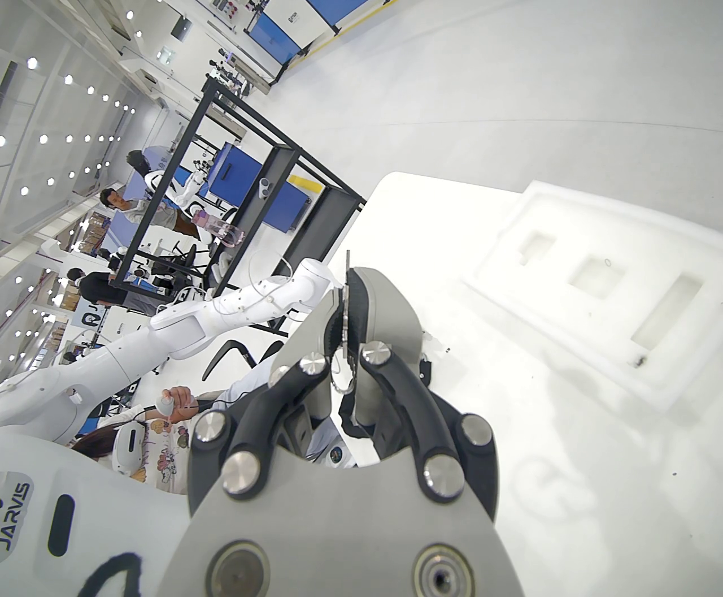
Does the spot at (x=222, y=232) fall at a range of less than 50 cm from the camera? no
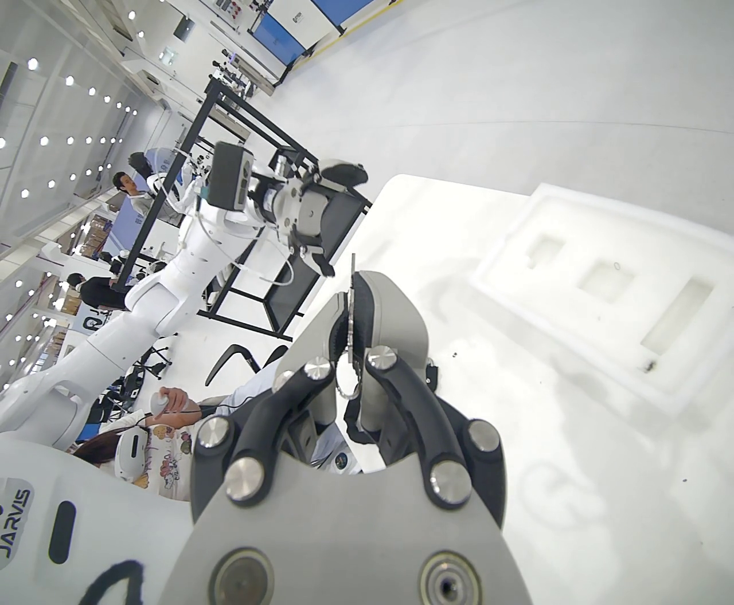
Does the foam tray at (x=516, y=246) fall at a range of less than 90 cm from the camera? yes
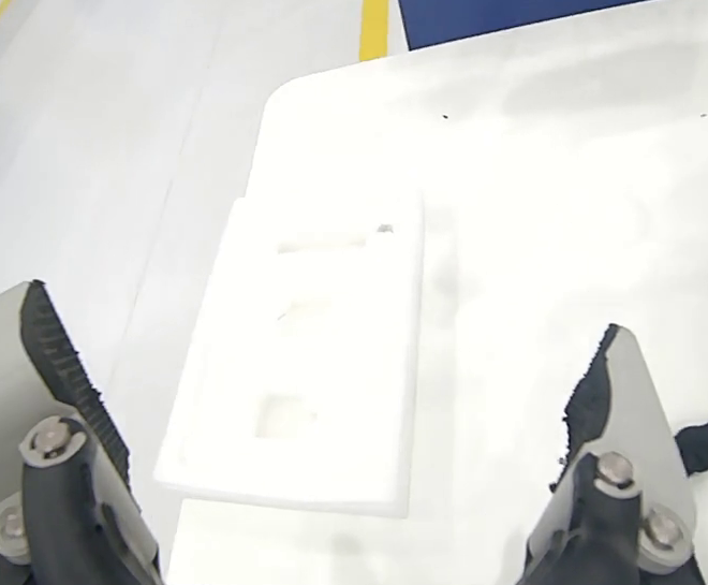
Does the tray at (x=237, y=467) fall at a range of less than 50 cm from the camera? yes
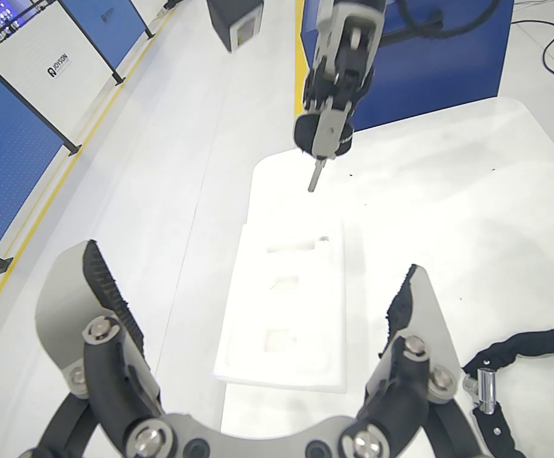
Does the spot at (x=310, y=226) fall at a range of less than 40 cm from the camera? no
